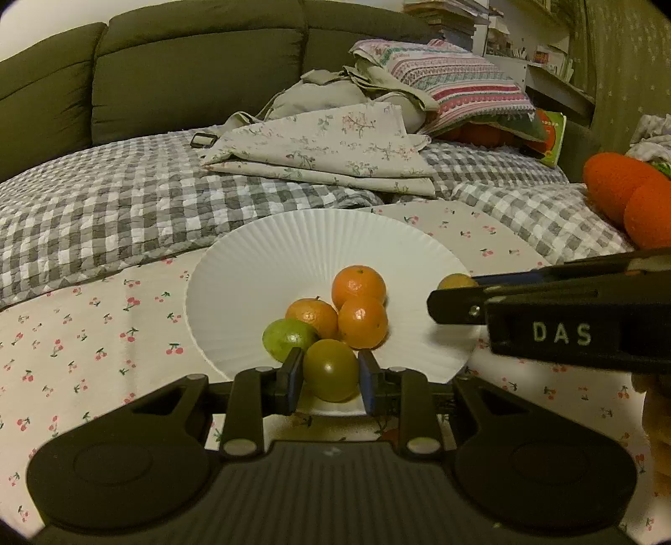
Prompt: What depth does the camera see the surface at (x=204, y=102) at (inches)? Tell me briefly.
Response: The surface at (x=204, y=102) appears at a camera distance of 24.4 inches.

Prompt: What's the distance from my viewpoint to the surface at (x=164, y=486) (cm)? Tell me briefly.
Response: Along the camera's viewing axis, the surface at (x=164, y=486) is 4.3 centimetres out.

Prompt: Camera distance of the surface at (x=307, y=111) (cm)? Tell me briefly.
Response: Seen from the camera, the surface at (x=307, y=111) lies at a depth of 52.8 centimetres.

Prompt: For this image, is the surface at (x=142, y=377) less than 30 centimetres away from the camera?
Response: yep

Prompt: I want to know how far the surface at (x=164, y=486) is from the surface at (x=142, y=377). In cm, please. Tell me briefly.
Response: Between the surface at (x=164, y=486) and the surface at (x=142, y=377), the distance is 17.5 centimetres.

